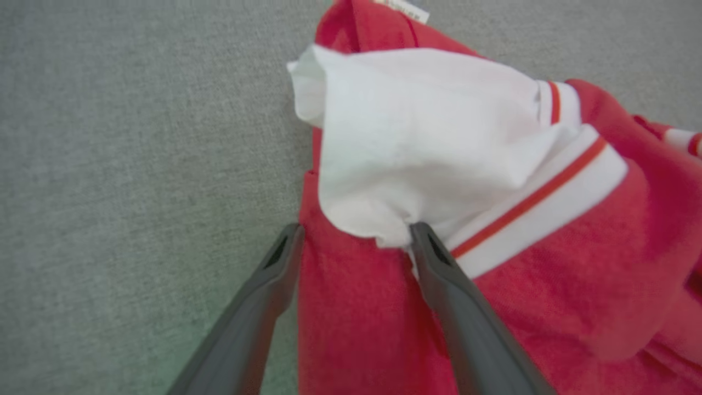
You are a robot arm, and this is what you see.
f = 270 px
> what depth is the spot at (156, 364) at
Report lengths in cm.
7.8 cm
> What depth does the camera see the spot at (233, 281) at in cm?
8.6 cm
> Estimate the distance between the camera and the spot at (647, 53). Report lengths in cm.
15.5 cm
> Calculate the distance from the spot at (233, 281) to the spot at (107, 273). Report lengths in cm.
3.9 cm
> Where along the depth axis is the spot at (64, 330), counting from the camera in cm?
7.6 cm
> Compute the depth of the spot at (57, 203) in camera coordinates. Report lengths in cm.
8.5 cm
